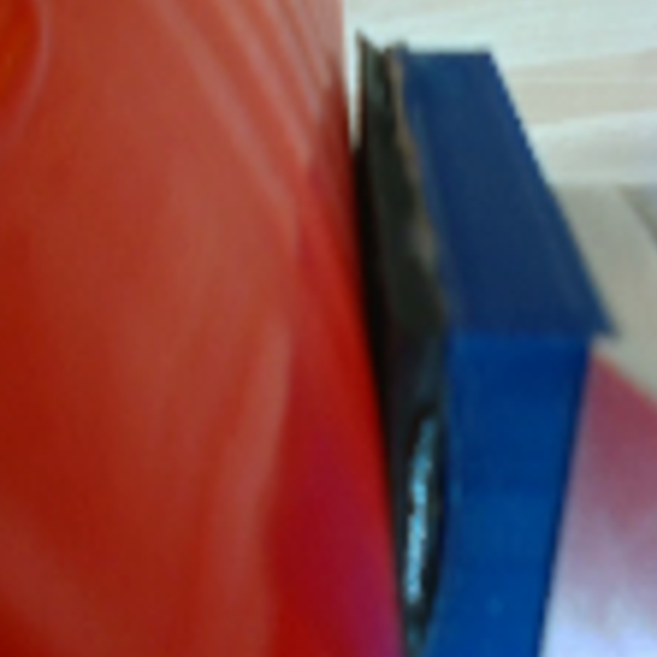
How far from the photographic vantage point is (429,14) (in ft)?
1.441

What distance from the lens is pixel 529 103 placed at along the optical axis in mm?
468

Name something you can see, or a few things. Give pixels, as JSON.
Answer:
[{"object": "red cup", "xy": [150, 358]}]

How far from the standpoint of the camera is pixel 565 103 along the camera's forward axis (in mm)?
468

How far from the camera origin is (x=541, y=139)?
0.483 metres

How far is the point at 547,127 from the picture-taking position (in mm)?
480
